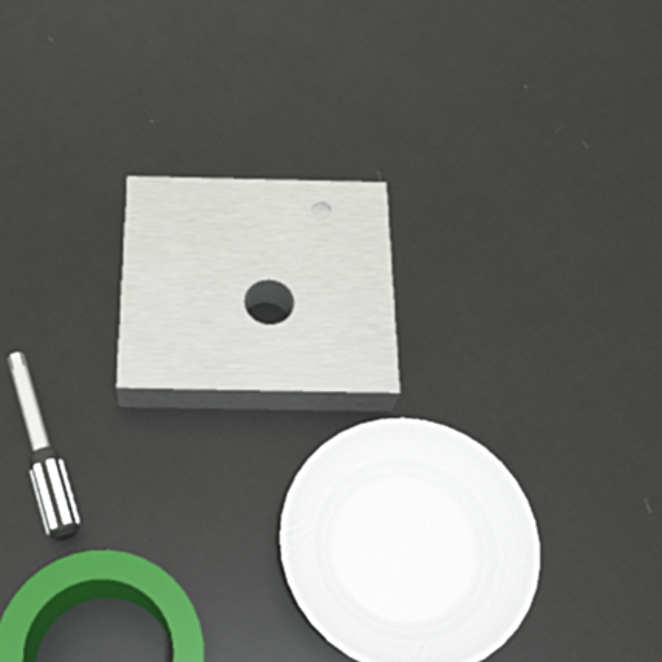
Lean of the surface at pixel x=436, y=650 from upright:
52°
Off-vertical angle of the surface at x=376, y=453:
52°
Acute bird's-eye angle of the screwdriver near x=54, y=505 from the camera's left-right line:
69°
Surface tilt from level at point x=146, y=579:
0°
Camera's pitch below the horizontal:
64°
